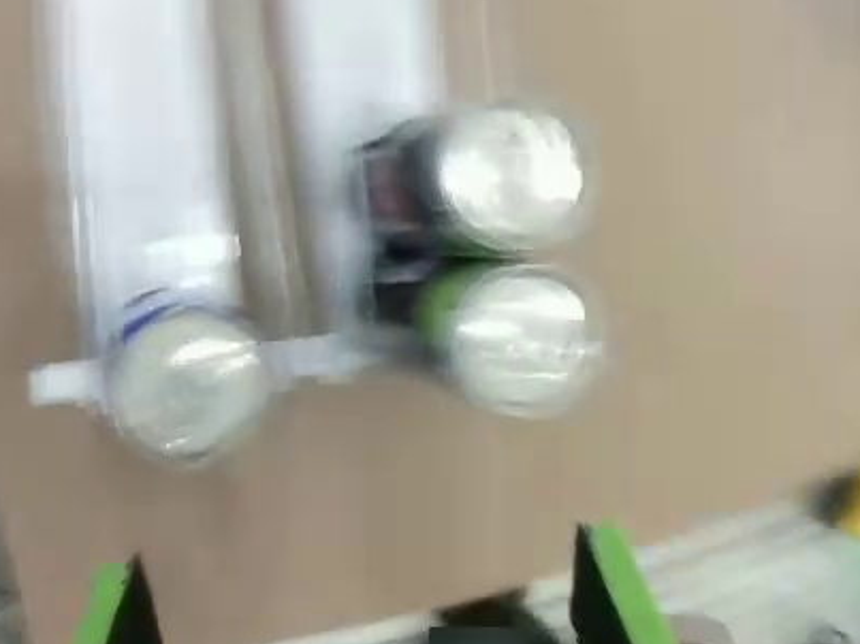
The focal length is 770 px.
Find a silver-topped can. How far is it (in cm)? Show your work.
Location: (472, 180)
Edge pixels: (475, 109), (475, 252)
Size in pixels = 252 - 109 = 143 px
Actual size ≈ 4.9 cm
Depth = focal length × actual size / size in pixels = 770 × 4.9 / 143 = 26.4 cm
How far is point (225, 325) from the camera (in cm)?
23.7
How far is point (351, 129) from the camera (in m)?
0.380
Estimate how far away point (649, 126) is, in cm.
43.4
